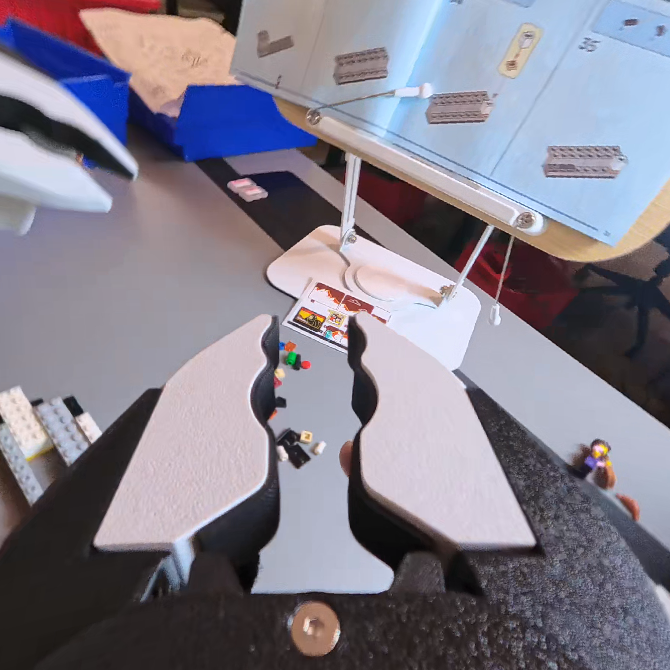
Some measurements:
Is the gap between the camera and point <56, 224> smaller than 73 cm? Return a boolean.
true
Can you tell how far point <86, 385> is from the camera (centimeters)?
approximately 28.9 cm
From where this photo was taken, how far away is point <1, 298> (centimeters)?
approximately 32.3 cm
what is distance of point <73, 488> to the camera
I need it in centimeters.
approximately 6.8 cm
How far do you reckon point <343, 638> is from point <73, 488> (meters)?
approximately 0.052 m
